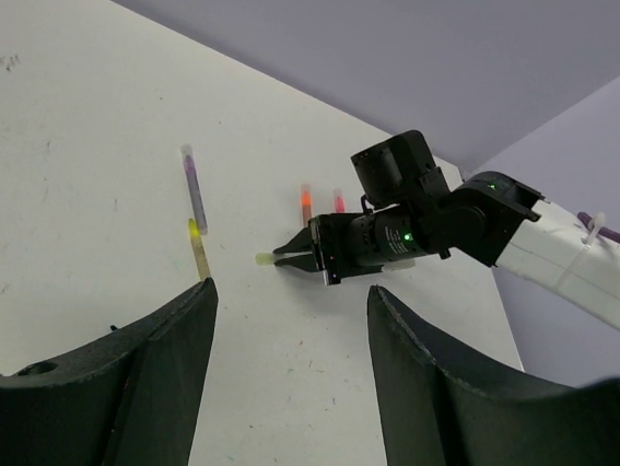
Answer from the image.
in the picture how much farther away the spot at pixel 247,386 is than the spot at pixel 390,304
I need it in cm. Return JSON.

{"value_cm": 32.9}

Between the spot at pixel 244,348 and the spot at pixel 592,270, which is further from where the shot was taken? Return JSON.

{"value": "spot at pixel 244,348"}

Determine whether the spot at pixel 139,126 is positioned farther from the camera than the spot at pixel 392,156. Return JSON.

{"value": true}

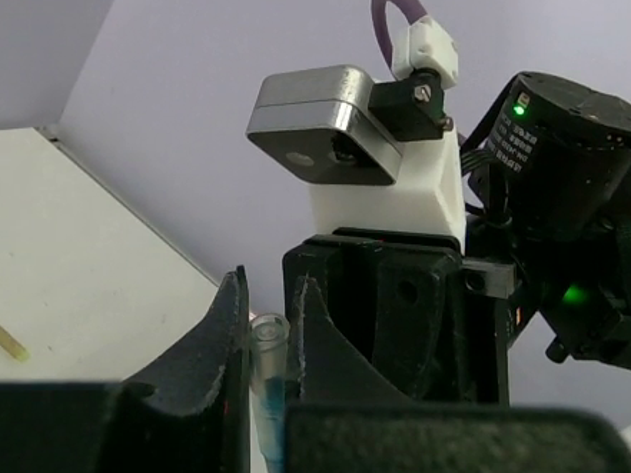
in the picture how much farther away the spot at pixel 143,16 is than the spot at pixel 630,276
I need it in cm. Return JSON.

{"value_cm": 52.5}

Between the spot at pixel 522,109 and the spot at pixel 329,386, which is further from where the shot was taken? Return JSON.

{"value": "spot at pixel 522,109"}

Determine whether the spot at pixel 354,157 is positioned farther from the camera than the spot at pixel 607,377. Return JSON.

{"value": false}

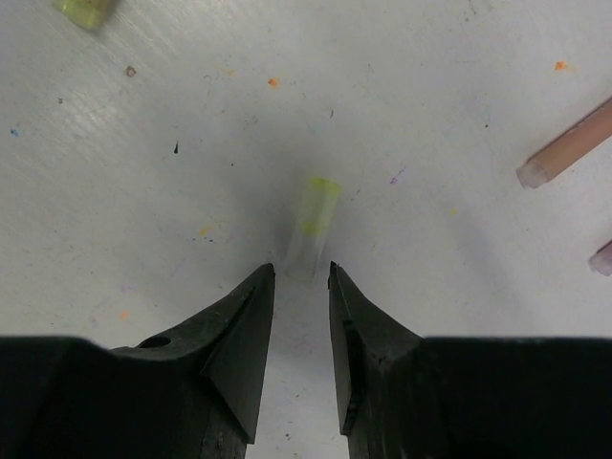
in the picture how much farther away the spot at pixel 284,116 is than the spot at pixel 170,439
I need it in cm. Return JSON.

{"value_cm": 7.4}

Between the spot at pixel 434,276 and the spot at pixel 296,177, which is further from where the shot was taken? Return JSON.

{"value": "spot at pixel 434,276"}

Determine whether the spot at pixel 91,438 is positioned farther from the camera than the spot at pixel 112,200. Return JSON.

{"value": false}

